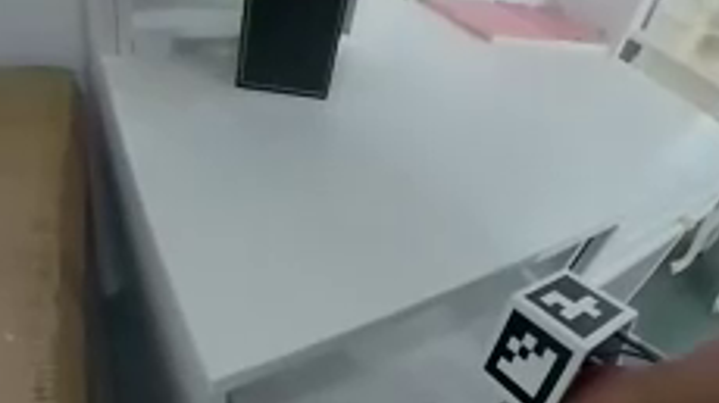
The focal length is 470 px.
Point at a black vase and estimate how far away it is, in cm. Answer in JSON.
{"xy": [292, 17], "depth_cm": 38.7}
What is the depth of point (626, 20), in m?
0.943
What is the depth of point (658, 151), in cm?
60.9
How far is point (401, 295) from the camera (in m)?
0.285
